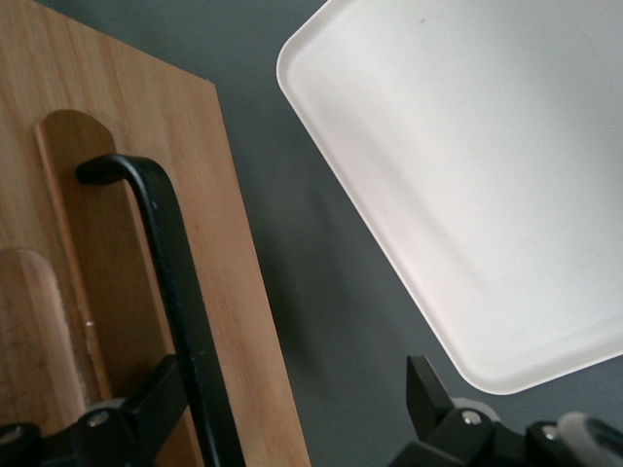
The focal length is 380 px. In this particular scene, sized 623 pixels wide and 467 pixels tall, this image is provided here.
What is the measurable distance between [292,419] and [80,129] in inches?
7.20

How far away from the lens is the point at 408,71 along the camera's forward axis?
337 millimetres

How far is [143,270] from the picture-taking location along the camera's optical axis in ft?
0.47

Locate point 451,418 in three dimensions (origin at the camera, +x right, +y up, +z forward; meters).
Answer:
(0.034, -0.047, 0.095)

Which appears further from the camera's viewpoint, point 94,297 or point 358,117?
point 358,117

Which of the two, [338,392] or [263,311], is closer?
[263,311]

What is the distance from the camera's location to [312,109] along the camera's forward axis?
1.233ft

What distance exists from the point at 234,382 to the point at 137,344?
0.06 meters

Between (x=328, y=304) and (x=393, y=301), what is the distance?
6.9 cm

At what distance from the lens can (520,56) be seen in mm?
303

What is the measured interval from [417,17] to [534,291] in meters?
0.26

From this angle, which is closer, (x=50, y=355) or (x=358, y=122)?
(x=50, y=355)

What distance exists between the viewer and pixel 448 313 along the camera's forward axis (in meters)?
0.35

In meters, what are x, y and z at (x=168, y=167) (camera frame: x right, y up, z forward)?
(-0.070, 0.031, 0.177)

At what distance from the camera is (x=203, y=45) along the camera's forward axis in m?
0.42

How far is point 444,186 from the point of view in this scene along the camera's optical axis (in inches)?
13.24

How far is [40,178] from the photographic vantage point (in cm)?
12.1
